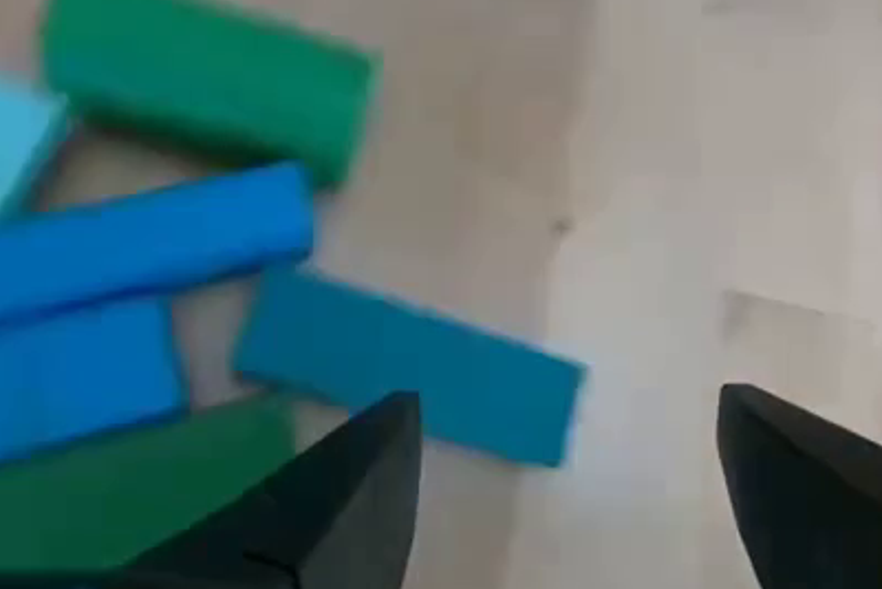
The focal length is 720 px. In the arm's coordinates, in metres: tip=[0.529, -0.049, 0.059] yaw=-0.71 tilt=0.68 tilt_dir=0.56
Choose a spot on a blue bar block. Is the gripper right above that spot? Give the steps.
Blue bar block: pixel (345, 345)
Where the gripper would land: (497, 442)
Error right in the image ≈ -0.033 m
Error up in the image ≈ 0.018 m
Image right, in the arm's axes = (cos(yaw), sin(yaw)) = (cos(-0.71), sin(-0.71)) = (0.758, -0.652)
Image up, in the arm's axes = (-sin(yaw), cos(yaw)) = (0.652, 0.758)
Move = error right · image right + error up · image up = -0.033 · (0.758, -0.652) + 0.018 · (0.652, 0.758) = (-0.013, 0.035) m
New position = tip + move = (0.529, -0.049) + (-0.013, 0.035) = (0.516, -0.014) m
Distance to move = √((-0.013)² + 0.035²) = 0.037 m
Lined up (within 0.02 m)? 0.037 ≥ 0.02, so no
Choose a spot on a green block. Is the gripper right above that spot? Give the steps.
Green block: pixel (65, 510)
Where the gripper would land: (497, 442)
Error right in the image ≈ -0.080 m
Error up in the image ≈ -0.015 m
Image right, in the arm's axes = (cos(yaw), sin(yaw)) = (cos(-0.71), sin(-0.71)) = (0.758, -0.652)
Image up, in the arm's axes = (-sin(yaw), cos(yaw)) = (0.652, 0.758)
Move = error right · image right + error up · image up = -0.080 · (0.758, -0.652) + (-0.015) · (0.652, 0.758) = (-0.070, 0.041) m
New position = tip + move = (0.529, -0.049) + (-0.070, 0.041) = (0.459, -0.008) m
Distance to move = √((-0.070)² + 0.041²) = 0.081 m
Lined up (within 0.02 m)? 0.081 ≥ 0.02, so no
